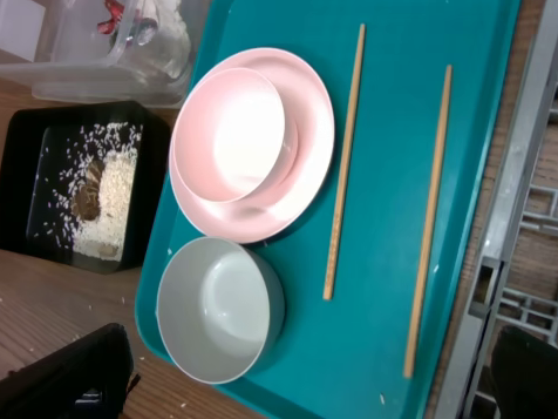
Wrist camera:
Q1. What advance is still needed to bring the fingertips level with the pink plate near (246, 220)?
A1. About 24.5cm.

Q2. Is the target, the teal tray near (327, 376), left or right of where the fingers are?
A2. Right.

Q3. by how far is the teal tray above or below the gripper axis in the wrist cam image
A3. 18.7cm down.

Q4. Compared with the jaws, is the pink plate near (246, 220) on the left or the right?
A4. Left.

